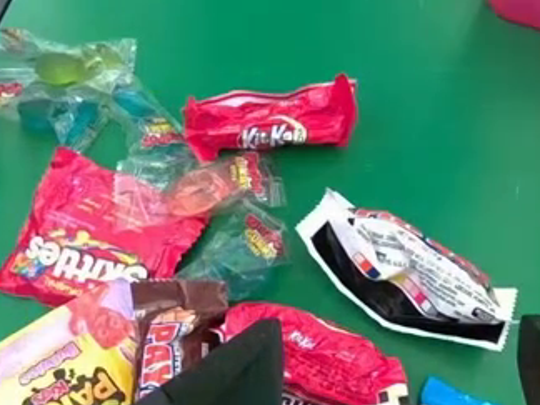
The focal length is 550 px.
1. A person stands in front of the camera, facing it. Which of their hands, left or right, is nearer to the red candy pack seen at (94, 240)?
right
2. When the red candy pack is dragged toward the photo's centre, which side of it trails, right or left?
left
